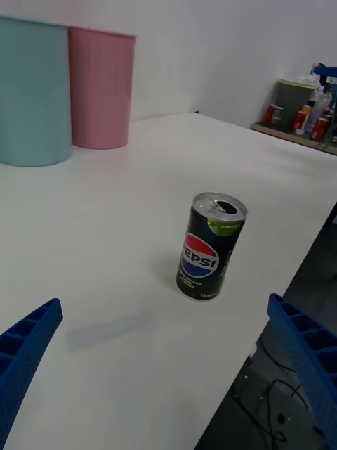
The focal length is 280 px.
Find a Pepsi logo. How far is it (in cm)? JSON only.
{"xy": [208, 248], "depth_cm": 25.4}
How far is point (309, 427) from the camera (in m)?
0.771
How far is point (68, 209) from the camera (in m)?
0.406
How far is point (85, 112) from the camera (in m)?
0.573
